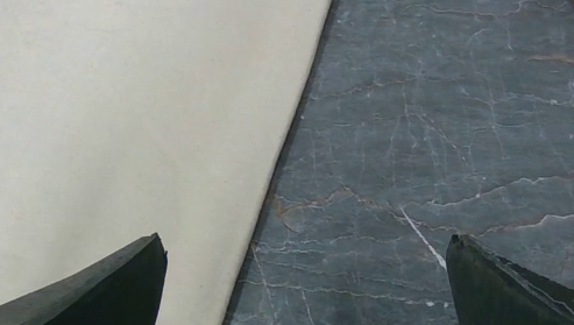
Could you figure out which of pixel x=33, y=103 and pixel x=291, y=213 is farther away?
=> pixel x=33, y=103
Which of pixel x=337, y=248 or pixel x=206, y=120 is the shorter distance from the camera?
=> pixel x=337, y=248
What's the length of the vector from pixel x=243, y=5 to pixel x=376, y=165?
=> 13.9 centimeters
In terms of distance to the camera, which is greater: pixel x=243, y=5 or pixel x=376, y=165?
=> pixel x=243, y=5
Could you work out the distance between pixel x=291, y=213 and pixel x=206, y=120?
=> 7.6 centimeters
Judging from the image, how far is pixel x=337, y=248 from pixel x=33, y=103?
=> 20.9 centimeters
